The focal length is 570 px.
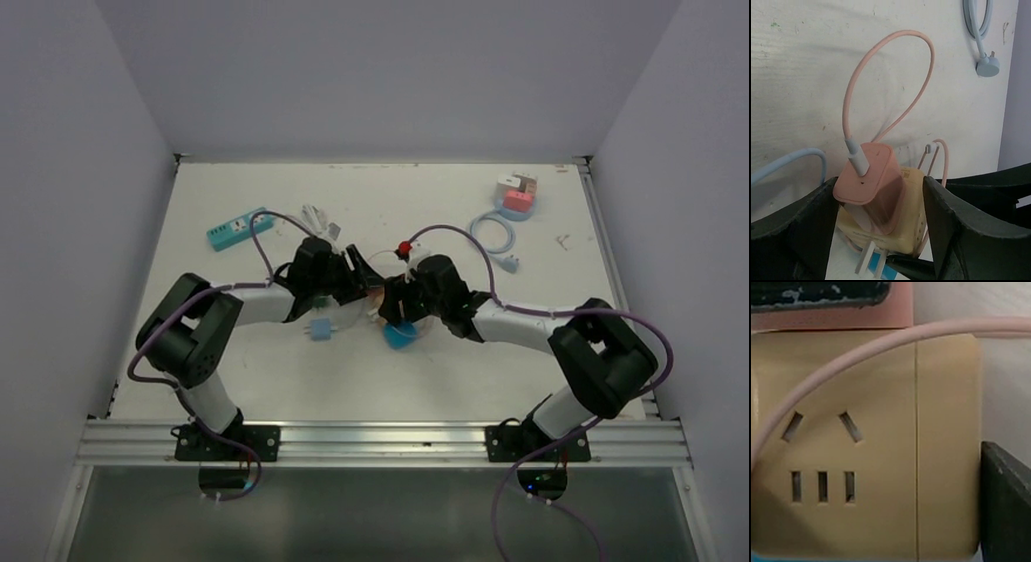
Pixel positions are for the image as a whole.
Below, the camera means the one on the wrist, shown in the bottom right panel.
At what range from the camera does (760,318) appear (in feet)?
0.423

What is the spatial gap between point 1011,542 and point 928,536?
24 millimetres

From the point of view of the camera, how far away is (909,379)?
4.96 inches

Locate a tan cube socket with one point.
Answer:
[859,450]

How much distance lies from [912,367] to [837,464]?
2.8cm

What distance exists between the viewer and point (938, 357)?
4.93 inches

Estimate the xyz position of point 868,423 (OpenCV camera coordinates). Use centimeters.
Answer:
(-0.5, 0.0, 12.8)

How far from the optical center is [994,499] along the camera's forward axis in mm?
127

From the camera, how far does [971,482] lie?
13.1 centimetres

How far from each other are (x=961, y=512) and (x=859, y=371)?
1.56 inches

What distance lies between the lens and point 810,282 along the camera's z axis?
0.104m

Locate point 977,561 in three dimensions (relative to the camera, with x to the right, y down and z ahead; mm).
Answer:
(28, 45, 187)

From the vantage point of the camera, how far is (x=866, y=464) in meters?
0.129

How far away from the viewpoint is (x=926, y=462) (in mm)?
129

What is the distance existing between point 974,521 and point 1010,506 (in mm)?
20
